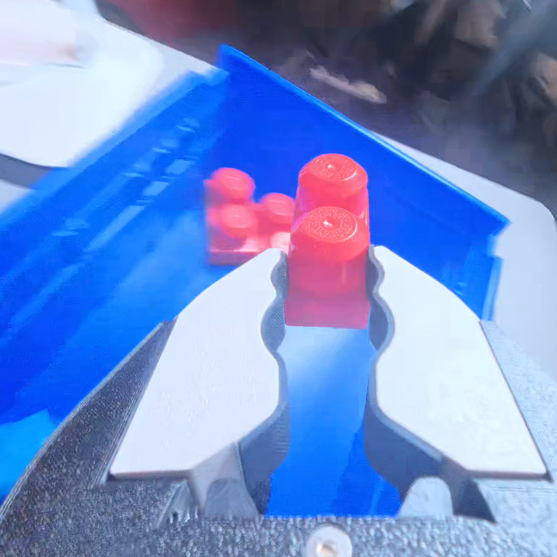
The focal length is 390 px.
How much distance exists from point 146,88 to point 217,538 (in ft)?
1.232

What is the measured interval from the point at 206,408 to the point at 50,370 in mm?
201

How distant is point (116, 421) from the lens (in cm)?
7.5

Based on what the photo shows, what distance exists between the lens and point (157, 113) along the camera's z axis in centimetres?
21.3

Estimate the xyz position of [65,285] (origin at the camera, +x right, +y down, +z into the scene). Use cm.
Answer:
(-10.8, 0.4, 22.2)

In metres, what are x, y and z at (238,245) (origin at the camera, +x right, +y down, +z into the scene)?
(-0.024, -0.022, 0.271)

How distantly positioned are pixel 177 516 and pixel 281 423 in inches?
0.84

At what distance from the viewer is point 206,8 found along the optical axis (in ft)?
4.883

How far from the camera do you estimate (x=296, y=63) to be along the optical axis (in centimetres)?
161.6

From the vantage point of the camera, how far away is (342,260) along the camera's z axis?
0.427 ft

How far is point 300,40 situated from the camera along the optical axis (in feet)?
5.546

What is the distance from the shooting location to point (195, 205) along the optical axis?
31.1 centimetres

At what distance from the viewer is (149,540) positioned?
0.175ft

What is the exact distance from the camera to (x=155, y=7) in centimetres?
134.3

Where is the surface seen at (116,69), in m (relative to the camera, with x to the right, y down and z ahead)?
(-0.133, -0.178, 0.353)
